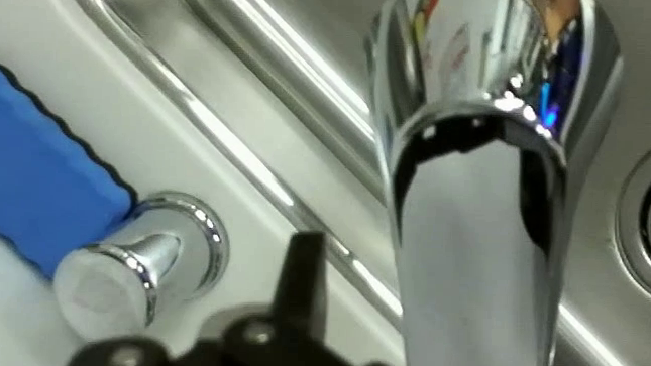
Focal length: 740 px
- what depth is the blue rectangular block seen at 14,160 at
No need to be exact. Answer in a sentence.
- Seen from the camera, the blue rectangular block seen at 14,160 lies at a depth of 34 centimeters.
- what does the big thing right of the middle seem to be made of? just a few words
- polished, chrome-like metal
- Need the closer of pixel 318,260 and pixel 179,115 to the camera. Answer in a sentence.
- Of pixel 318,260 and pixel 179,115, nearest the camera position is pixel 318,260.
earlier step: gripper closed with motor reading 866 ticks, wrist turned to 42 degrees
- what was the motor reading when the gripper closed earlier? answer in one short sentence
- the motor reading was 866 ticks.
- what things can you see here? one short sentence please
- there's a faucet, a sink, a short round knob, a blue thing with a dark wavy edge, and black gripper parts.
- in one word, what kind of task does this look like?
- cleaning
